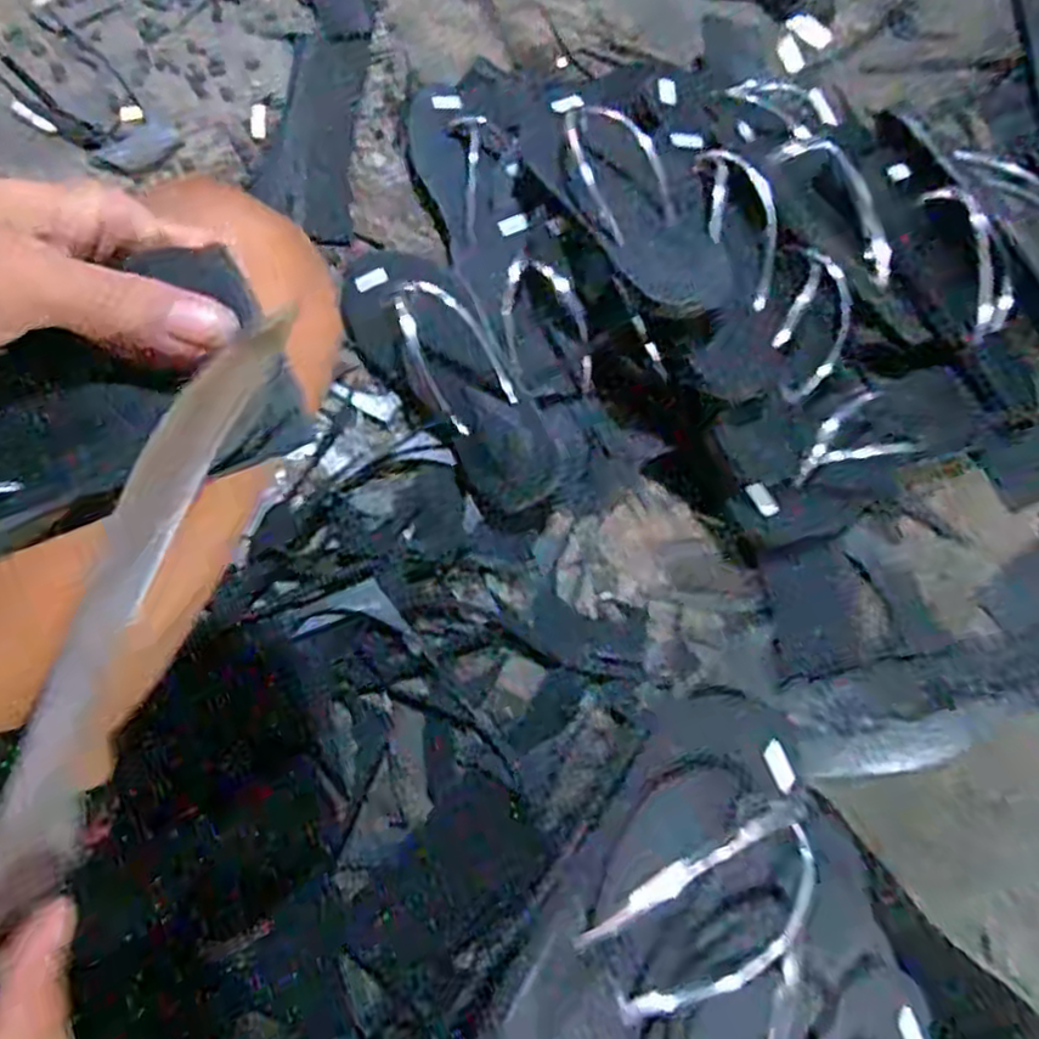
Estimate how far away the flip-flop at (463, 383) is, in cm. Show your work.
Edge pixels: (369, 252), (529, 511)
Physical span ≈ 24.2 cm
Apparent span = √((529 − 369)² + (511 − 252)²) = 304 px
Focal length ≈ 850 px
Depth = focal length × physical span / apparent span = 850 × 24.2 / 304 = 67.7 cm
